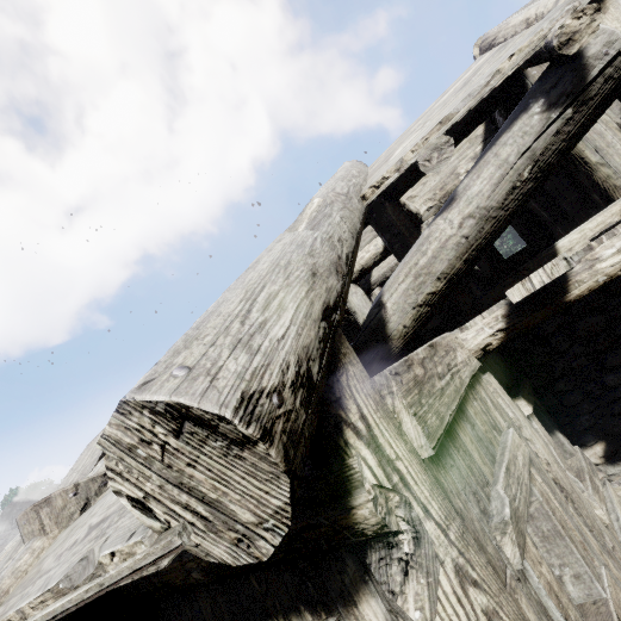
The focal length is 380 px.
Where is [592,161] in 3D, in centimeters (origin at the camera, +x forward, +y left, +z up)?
(476, -350, 183)

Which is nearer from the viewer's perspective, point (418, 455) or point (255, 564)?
point (418, 455)

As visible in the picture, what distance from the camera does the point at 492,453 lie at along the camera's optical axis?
2491 millimetres

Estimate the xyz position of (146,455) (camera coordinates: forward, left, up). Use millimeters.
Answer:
(974, 425, -378)

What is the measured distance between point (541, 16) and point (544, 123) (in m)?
1.18

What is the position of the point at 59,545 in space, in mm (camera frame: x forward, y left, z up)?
(1976, 1332, -1248)

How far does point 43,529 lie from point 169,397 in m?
2.25

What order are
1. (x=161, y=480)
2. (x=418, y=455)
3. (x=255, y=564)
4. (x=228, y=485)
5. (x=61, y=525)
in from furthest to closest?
(x=61, y=525)
(x=255, y=564)
(x=418, y=455)
(x=161, y=480)
(x=228, y=485)

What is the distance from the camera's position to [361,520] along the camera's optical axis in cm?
137

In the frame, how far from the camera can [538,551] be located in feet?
6.26

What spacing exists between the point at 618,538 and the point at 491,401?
7.19ft

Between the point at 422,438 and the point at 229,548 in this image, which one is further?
the point at 422,438

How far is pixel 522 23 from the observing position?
12.8 feet

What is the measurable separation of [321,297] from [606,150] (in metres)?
5.05

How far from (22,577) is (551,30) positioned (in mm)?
4904

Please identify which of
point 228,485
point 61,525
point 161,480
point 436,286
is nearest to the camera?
point 228,485

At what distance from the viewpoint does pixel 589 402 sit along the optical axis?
4855mm

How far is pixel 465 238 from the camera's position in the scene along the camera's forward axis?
11.1 ft

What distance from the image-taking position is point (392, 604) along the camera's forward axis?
138cm

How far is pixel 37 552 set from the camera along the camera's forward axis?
7.21ft

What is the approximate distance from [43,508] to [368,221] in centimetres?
543

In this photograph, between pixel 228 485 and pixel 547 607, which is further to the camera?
pixel 547 607

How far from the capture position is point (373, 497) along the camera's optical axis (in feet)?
4.50
